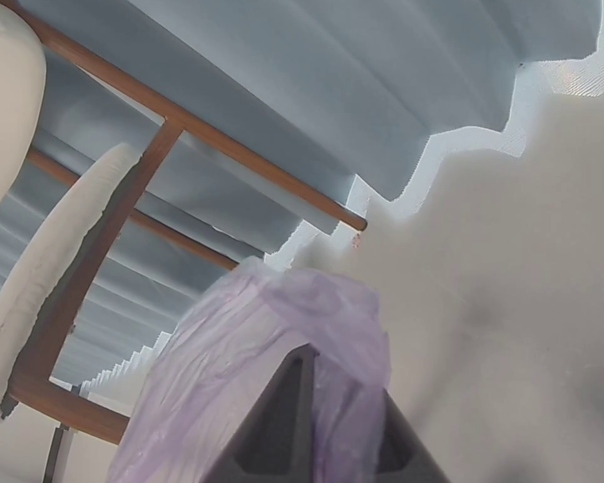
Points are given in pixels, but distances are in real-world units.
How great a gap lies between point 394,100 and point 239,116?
0.263 metres

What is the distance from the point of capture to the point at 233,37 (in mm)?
363

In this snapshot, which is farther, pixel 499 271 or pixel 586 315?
pixel 499 271

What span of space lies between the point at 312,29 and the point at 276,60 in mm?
74

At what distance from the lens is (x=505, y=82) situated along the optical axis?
0.388 metres

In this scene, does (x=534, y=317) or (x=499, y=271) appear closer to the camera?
(x=534, y=317)

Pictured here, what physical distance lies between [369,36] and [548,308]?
0.407 m

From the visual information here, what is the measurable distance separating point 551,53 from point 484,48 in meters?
0.114

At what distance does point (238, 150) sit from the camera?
483 millimetres

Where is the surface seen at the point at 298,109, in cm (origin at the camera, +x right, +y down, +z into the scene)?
(-0.6, -18.2, 42.8)

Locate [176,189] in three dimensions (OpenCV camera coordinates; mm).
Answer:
(-265, -102, 658)

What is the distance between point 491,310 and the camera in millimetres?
361

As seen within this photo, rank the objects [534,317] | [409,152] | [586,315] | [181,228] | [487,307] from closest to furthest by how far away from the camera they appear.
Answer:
1. [586,315]
2. [534,317]
3. [487,307]
4. [409,152]
5. [181,228]

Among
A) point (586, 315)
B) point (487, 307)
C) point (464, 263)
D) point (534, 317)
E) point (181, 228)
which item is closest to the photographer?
point (586, 315)

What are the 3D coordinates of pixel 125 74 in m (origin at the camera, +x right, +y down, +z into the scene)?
(-0.253, -0.223, 0.386)

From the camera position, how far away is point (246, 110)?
0.525m

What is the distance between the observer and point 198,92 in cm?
48.3

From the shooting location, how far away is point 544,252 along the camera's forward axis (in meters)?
0.329

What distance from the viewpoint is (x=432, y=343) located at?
1.346ft

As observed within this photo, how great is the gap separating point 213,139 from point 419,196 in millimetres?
356

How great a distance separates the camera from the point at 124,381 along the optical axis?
143.7 centimetres

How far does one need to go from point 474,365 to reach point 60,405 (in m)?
0.417
